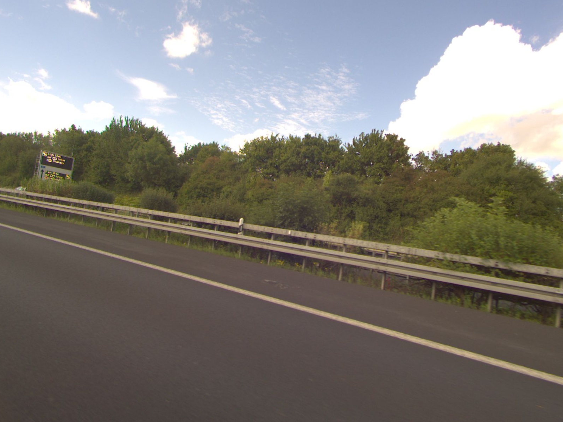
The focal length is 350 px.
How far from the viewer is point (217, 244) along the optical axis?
13379mm

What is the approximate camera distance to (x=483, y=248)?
8.23m

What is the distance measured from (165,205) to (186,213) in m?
2.73

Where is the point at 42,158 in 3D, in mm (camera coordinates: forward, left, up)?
(57478, 37733, 7985)

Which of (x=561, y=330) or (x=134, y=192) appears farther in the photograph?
(x=134, y=192)

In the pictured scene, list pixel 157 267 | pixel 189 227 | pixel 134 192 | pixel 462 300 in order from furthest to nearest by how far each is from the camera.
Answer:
pixel 134 192
pixel 189 227
pixel 462 300
pixel 157 267

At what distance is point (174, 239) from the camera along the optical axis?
16186mm

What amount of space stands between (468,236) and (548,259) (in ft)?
5.72

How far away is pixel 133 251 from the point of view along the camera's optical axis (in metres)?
10.3

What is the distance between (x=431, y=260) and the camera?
9.44 metres

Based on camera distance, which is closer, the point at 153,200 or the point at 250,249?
the point at 250,249

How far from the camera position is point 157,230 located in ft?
57.3

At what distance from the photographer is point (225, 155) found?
50.6 meters

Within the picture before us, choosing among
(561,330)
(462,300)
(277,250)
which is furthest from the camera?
(277,250)

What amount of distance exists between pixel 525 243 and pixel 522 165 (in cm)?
3021

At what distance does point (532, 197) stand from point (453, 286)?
87.4 ft

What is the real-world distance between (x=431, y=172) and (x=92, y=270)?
38.2 metres

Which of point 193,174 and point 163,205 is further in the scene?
point 193,174

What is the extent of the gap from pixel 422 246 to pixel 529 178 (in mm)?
28947

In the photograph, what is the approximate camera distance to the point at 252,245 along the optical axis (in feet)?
38.8

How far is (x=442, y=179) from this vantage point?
105ft

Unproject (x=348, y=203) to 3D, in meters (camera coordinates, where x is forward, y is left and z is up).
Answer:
(33.94, -6.63, 0.73)

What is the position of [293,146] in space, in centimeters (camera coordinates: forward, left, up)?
(4629, -167, 825)
